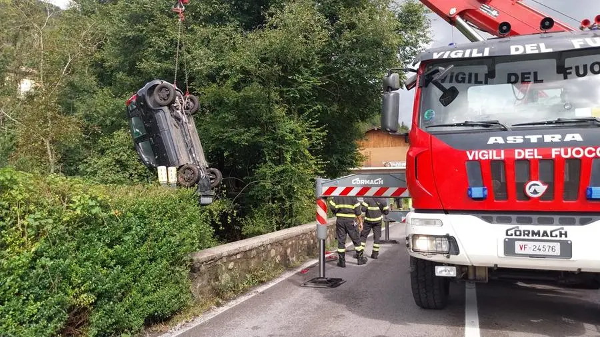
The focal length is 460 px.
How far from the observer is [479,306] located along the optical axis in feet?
19.9

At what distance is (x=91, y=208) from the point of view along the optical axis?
4.29 m

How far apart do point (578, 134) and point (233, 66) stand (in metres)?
10.2

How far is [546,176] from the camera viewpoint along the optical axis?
14.7 ft

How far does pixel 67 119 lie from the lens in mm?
14945

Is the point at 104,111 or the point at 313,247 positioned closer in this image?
the point at 313,247

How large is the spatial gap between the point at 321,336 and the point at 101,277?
2310 millimetres

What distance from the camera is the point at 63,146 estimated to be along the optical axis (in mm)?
15391

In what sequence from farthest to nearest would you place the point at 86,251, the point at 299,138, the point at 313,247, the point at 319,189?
the point at 299,138 > the point at 313,247 > the point at 319,189 > the point at 86,251

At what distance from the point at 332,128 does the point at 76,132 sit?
28.8ft

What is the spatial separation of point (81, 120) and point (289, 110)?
735cm

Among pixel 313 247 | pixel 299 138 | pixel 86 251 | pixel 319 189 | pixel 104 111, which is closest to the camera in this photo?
pixel 86 251

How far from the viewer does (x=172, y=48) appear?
1461 cm

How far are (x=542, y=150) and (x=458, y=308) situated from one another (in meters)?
2.49

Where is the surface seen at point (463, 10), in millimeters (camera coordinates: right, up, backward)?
(2942, 2845, -8391)

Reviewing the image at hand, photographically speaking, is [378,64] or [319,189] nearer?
[319,189]

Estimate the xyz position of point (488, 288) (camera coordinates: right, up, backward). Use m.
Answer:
(2.89, -1.83, -7.13)

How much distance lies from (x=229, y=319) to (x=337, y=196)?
2.61 m

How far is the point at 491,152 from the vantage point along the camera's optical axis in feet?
15.2

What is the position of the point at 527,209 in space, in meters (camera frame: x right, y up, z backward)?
(2.21, -0.40, -4.53)

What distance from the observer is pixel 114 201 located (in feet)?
15.3

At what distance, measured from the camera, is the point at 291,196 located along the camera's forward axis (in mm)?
13039

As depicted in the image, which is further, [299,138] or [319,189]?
[299,138]
